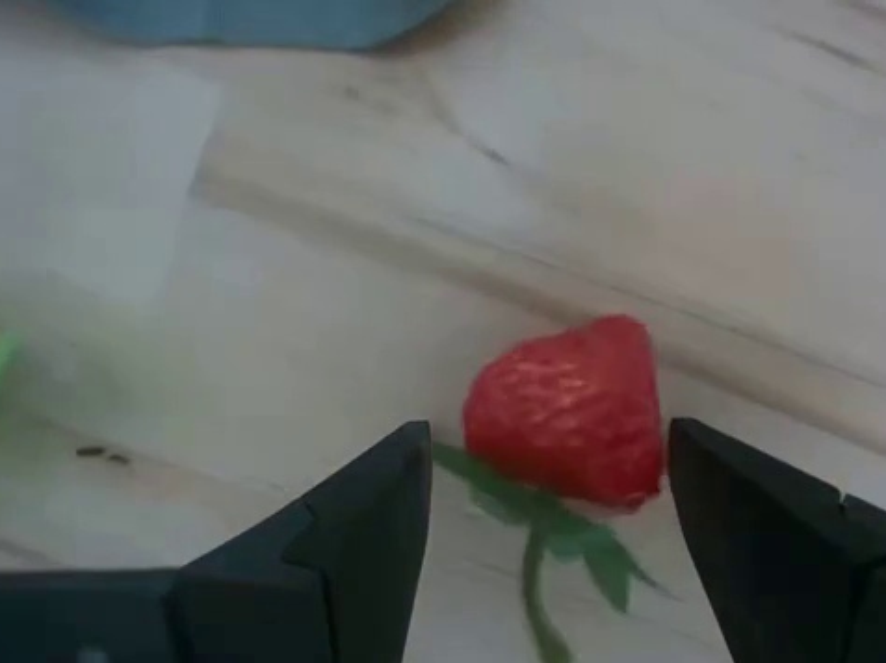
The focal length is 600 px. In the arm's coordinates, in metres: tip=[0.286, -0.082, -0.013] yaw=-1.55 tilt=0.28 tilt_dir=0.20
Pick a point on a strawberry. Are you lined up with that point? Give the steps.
Strawberry: at (569, 413)
Going straight down, the gripper lands at: (552, 441)
Gap right in the picture ~ 0.002 m
Gap up in the picture ~ 0.008 m
Picture right, in the arm's axes = (cos(yaw), sin(yaw)) = (cos(-1.55), sin(-1.55)) = (0.021, -1.000)
Picture up, in the arm's axes = (-sin(yaw), cos(yaw)) = (1.000, 0.021)
Move = gap right * picture right + gap up * picture up = 0.002 * (0.021, -1.000) + 0.008 * (1.000, 0.021) = (0.008, -0.002) m
New position = tip + move = (0.286, -0.082) + (0.008, -0.002) = (0.294, -0.084) m
Distance to move = sqrt(0.008**2 + (-0.002)**2) = 0.008 m
Lined up (within 0.02 m)? 0.008 < 0.02, so yes
